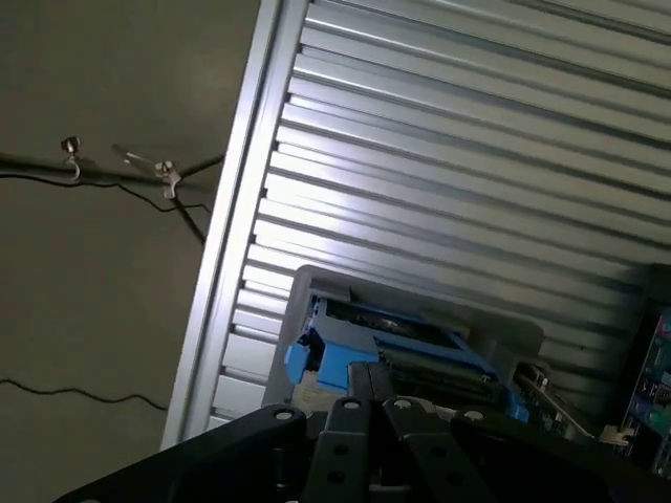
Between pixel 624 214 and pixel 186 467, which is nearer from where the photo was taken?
pixel 186 467

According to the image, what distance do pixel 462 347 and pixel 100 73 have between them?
4.409 ft

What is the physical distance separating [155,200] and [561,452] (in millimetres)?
1277

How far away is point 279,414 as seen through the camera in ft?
0.335

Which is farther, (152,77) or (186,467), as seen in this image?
(152,77)

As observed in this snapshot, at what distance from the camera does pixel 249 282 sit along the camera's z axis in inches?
14.08

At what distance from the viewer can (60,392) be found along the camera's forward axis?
1.284 meters

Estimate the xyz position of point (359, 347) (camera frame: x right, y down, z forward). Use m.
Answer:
(0.012, 0.044, 0.200)

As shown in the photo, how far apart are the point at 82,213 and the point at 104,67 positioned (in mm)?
432

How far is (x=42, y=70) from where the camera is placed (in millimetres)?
1203

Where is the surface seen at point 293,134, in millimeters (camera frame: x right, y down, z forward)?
(-35, -101, 342)

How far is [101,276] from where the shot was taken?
1.239 metres

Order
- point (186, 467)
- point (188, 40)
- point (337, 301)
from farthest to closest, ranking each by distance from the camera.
point (188, 40) > point (337, 301) > point (186, 467)

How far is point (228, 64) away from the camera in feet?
3.833

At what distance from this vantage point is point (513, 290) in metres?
0.353

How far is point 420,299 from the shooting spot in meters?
0.350

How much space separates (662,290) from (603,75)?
0.180m

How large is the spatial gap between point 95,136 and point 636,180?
1.328m

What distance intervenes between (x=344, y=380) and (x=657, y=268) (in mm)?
295

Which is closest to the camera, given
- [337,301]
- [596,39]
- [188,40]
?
[337,301]

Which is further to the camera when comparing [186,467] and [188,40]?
[188,40]

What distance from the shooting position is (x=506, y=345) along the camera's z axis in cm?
34.2

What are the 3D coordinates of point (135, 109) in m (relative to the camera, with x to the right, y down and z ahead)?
(-0.583, -0.429, 1.197)
